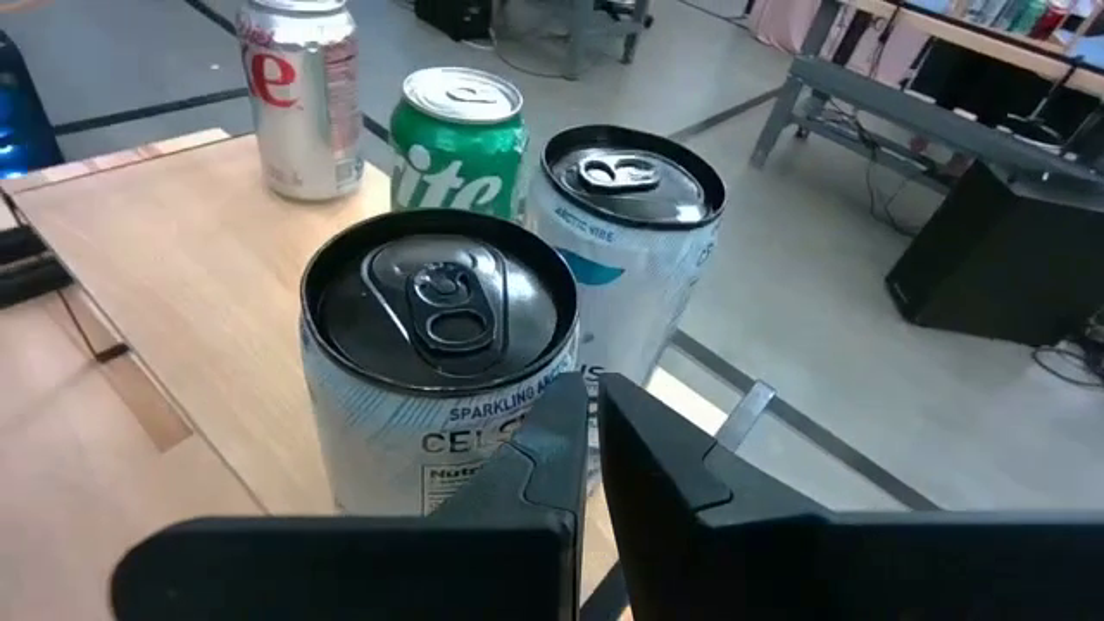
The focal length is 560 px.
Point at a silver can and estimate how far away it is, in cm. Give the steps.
Pixel: (439, 326)
Endpoints: (304, 363), (573, 363)
Size in the image = 573 - 304 = 269 px
Physical size ≈ 5.8 cm
Depth = focal length × physical size / size in the image = 560 × 5.8 / 269 = 12.1 cm
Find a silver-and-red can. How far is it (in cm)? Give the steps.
Pixel: (297, 33)
Endpoints: (252, 101), (355, 97)
Size in the image = √((355 - 252)² + (101 - 97)²) = 103 px
Physical size ≈ 5.8 cm
Depth = focal length × physical size / size in the image = 560 × 5.8 / 103 = 31.5 cm
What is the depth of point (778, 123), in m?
2.61
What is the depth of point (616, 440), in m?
0.09
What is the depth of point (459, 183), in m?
0.25
